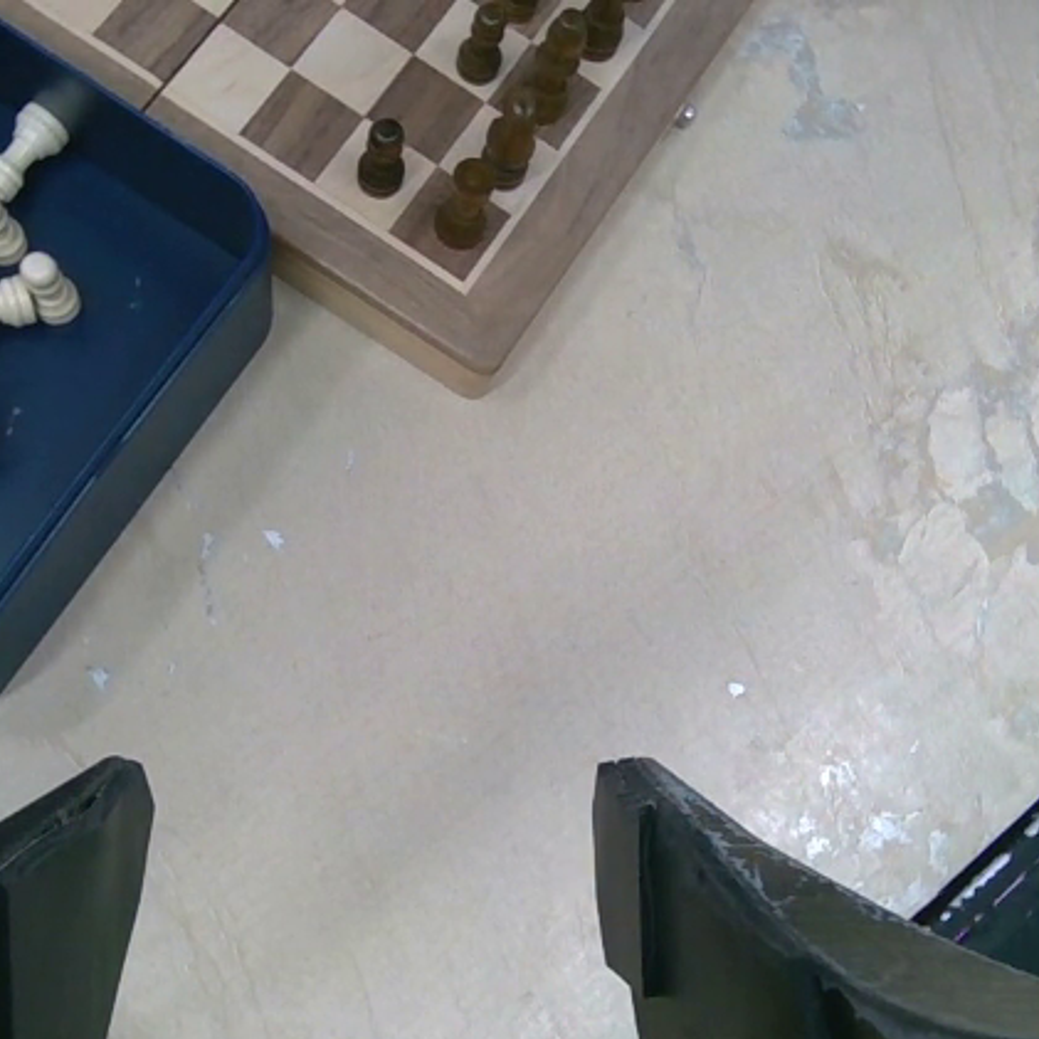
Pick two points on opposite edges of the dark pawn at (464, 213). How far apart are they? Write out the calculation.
Real size ≈ 2.7 cm
Edge pixels: (451, 244), (487, 163)
Apparent size = √((487 - 451)² + (244 - 163)²) = 89 px
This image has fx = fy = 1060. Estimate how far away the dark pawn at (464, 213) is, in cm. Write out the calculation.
Depth = focal length · real size / apparent size = 1060 · 2.7 / 89 = 32.2 cm
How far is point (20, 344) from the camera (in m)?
0.351
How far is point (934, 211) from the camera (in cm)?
41.1
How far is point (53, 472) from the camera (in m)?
0.344
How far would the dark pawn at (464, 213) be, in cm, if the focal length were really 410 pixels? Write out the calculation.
Depth = focal length · real size / apparent size = 410 · 2.7 / 89 = 12.4 cm
